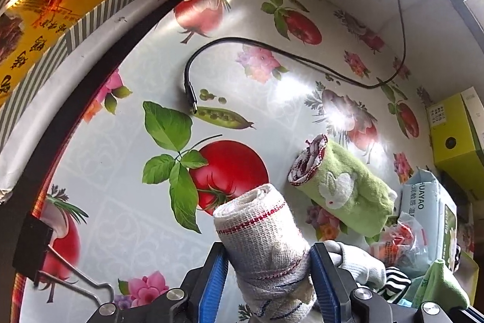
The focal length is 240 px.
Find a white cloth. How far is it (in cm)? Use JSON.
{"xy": [268, 251], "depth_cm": 10.5}
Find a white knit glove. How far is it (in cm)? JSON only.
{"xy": [366, 270], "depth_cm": 17.7}
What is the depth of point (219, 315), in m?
0.166
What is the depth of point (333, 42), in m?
0.306
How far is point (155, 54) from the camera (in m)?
0.167
